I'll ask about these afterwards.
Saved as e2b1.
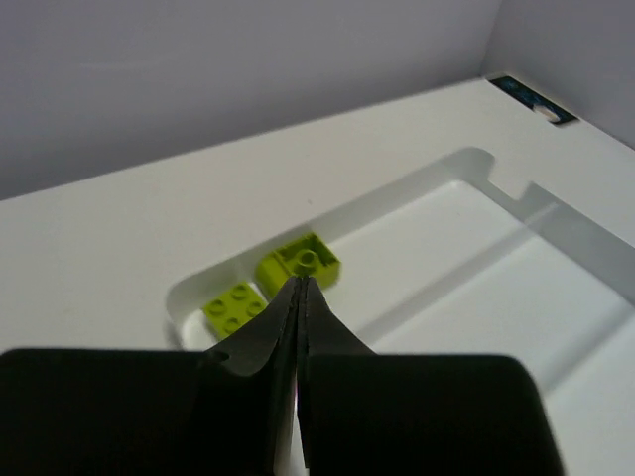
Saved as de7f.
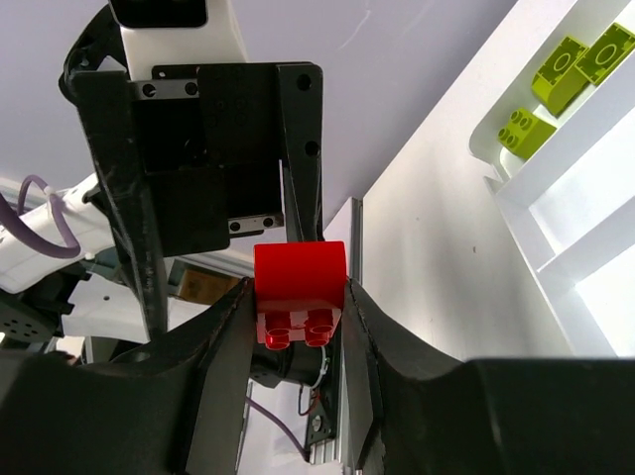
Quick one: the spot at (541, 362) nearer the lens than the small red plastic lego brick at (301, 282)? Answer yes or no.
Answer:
yes
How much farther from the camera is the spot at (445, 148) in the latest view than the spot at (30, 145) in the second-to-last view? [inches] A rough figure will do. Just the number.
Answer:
5
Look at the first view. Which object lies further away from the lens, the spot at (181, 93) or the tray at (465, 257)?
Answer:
spot at (181, 93)
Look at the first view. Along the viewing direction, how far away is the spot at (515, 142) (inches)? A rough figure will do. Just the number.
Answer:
15
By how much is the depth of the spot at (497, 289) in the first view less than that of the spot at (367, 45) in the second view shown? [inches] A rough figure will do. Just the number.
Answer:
9
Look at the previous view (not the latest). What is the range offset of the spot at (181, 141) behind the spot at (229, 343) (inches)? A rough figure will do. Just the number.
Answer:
12
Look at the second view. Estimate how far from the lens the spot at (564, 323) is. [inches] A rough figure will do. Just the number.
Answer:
8
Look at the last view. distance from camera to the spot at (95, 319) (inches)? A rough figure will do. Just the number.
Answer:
18
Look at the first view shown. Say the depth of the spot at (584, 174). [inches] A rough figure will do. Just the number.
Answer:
13
